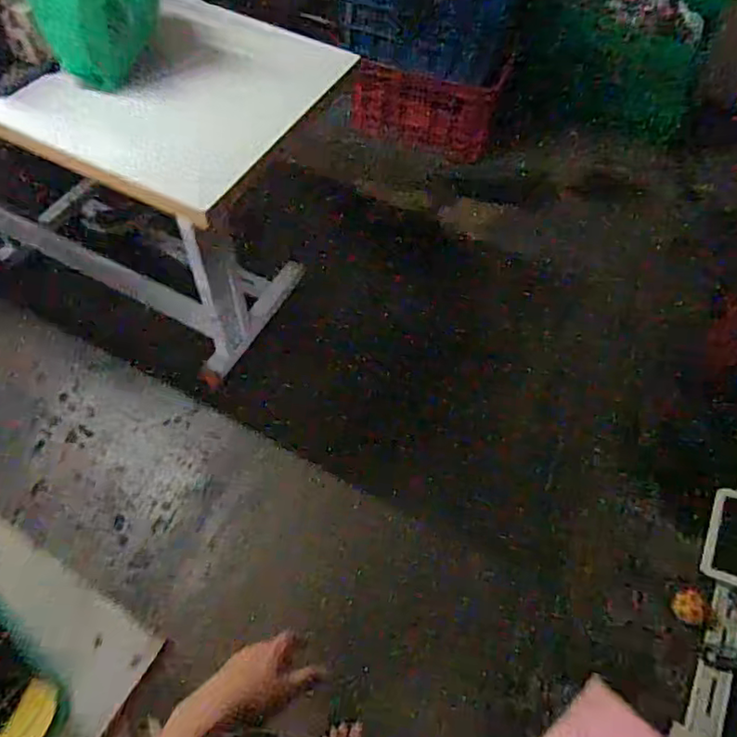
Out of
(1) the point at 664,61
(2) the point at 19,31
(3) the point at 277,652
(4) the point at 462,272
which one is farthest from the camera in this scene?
(1) the point at 664,61

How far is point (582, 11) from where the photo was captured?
217.8 cm

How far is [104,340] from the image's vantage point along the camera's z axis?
146.5cm

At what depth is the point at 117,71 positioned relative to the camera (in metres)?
1.144

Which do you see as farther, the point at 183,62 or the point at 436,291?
the point at 436,291

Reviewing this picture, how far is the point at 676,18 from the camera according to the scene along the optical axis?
6.964ft

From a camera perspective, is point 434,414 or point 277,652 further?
point 434,414

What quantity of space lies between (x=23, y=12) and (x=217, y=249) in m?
0.576

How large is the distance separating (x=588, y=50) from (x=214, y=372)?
1878 mm

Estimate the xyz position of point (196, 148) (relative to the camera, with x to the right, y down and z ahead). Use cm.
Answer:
(-39.1, -50.4, 132.9)

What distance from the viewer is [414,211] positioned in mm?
1411

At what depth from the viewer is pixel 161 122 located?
1.287m

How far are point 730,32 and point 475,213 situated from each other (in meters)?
1.474

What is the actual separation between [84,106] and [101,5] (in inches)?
9.48

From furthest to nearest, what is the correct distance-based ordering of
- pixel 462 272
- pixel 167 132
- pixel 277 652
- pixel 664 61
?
1. pixel 664 61
2. pixel 462 272
3. pixel 167 132
4. pixel 277 652

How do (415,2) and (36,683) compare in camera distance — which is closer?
(36,683)

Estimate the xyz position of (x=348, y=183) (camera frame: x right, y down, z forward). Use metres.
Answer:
(-0.046, -0.435, 1.373)

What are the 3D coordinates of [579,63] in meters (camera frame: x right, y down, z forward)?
(0.811, -1.177, 2.260)

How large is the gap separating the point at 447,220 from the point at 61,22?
883mm

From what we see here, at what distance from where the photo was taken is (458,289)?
1442mm

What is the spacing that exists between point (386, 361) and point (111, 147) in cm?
77.7

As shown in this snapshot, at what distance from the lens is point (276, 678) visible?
54.0 cm

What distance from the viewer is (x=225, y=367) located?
5.106 ft
